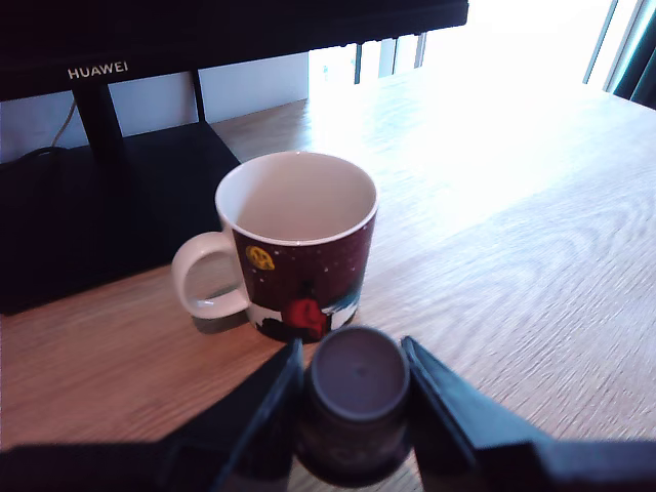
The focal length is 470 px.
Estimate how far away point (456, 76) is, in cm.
58.8
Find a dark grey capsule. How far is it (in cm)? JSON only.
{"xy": [358, 381], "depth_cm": 10.6}
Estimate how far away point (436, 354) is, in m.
0.25
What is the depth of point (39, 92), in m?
0.24
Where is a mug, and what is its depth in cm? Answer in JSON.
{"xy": [297, 250], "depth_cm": 20.6}
